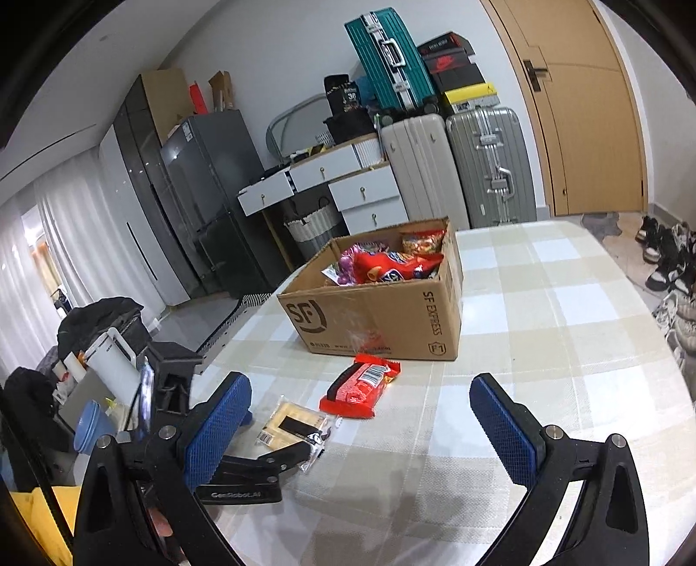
Going straight from point (202, 426) to the table stand suitcases at (478, 178) covers 1.347 m.
Of point (256, 514) and point (440, 167), the one with the larger depth is point (440, 167).
The distance of point (373, 524) from point (440, 167) is about 1.330 m.
The table stand suitcases at (478, 178) has a depth from the camera of 1.090 m.
Looking at point (178, 254) and point (511, 176), the camera sits closer to point (511, 176).
